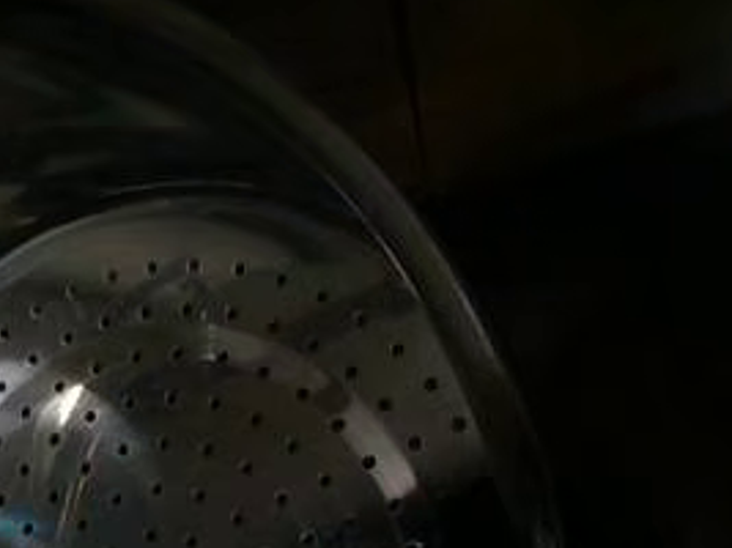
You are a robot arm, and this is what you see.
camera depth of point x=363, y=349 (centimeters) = 16.6
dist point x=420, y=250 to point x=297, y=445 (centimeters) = 8.4
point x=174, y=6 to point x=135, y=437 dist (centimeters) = 8.8
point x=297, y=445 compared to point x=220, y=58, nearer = point x=220, y=58
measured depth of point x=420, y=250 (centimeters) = 9.2
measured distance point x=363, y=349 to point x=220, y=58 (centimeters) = 7.2
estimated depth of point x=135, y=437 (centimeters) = 17.7
